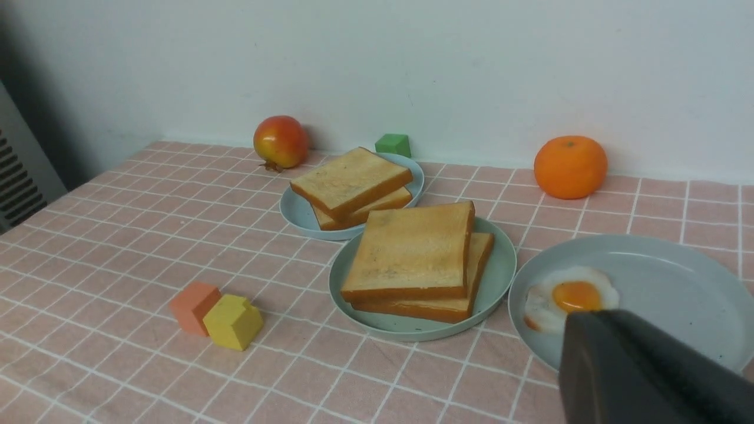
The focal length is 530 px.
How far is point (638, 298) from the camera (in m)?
0.459
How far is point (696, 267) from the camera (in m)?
0.465
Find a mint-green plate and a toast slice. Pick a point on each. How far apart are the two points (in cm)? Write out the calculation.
Mint-green plate: pixel (391, 327), depth ≈ 48.7 cm
Toast slice: pixel (412, 252), depth ≈ 50.4 cm
Gap across the image ≈ 7.1 cm
Depth gap = 50.4 − 48.7 = 1.7 cm
Distance = √(gap across the image² + depth gap²) = √(7.1² + 1.7²) = 7.3 cm
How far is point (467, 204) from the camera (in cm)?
53.2
